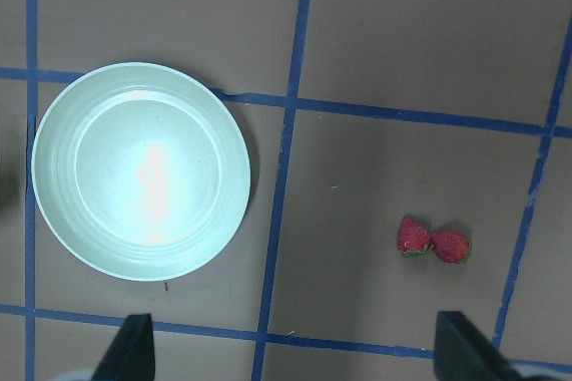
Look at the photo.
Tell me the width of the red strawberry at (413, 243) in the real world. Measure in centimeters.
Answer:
2.7
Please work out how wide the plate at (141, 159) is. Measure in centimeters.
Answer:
19.7
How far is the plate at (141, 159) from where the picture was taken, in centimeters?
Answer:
43.8
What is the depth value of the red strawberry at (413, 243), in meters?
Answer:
0.429
